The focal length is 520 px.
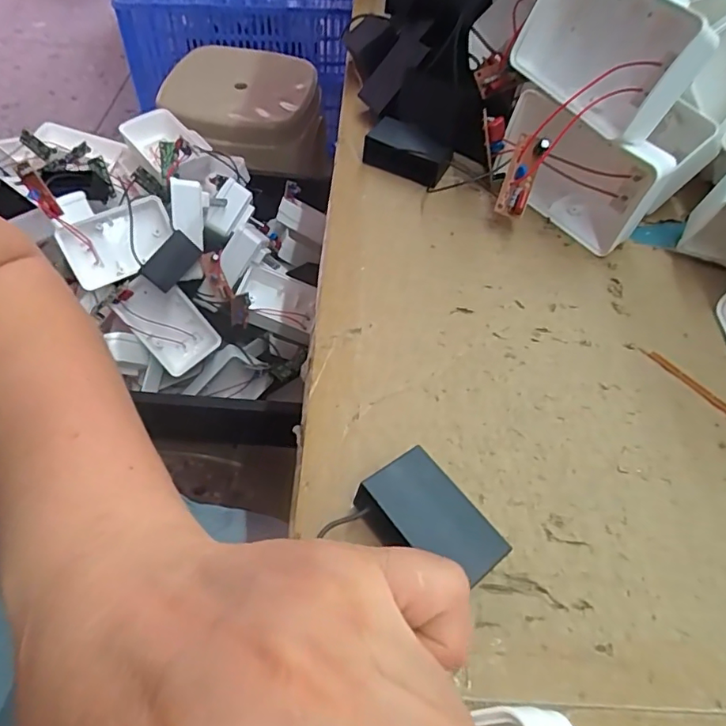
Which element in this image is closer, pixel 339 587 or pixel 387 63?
pixel 339 587

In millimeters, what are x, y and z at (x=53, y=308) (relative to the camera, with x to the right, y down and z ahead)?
(-136, -24, 227)

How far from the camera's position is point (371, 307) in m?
0.251

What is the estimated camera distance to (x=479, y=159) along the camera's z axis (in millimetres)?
331

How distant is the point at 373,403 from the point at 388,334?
3.9 centimetres

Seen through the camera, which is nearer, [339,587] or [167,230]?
[339,587]

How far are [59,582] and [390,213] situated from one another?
23.7 cm

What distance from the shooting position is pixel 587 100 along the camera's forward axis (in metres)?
0.262

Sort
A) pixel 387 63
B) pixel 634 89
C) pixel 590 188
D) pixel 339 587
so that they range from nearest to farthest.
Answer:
pixel 339 587 → pixel 634 89 → pixel 590 188 → pixel 387 63

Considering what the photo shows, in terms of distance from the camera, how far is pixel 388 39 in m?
0.351

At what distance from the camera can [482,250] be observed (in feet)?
0.936

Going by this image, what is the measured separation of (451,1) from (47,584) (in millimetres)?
367

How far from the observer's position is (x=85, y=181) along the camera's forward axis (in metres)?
0.477

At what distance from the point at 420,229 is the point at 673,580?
0.199 m

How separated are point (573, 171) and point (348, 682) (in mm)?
283

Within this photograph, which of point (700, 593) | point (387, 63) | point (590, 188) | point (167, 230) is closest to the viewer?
point (700, 593)

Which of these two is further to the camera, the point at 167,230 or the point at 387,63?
the point at 167,230

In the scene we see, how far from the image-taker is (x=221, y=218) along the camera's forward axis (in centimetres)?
50.6

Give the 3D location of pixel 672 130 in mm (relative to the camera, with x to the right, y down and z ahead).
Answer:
(180, -135, 302)

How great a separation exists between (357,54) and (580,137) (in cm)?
17.7

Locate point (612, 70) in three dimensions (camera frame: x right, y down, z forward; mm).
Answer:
(119, -140, 248)

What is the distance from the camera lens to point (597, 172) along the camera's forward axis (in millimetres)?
285

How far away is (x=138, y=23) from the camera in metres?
1.341
